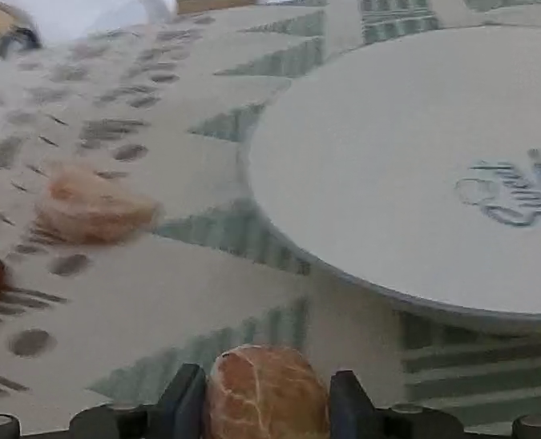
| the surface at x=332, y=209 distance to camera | 22.4 centimeters. |
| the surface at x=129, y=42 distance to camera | 51.8 centimeters. |
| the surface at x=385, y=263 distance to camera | 20.4 centimeters. |
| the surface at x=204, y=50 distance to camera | 44.2 centimeters. |
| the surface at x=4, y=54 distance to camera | 173.8 centimeters. |
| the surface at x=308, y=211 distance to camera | 21.1 centimeters. |
